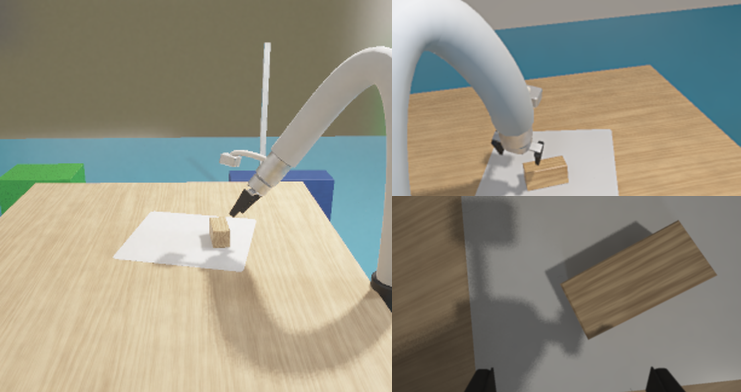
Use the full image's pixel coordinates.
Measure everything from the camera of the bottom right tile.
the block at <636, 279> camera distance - 156 mm
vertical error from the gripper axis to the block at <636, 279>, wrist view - 22 mm up
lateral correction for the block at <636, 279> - 47 mm right
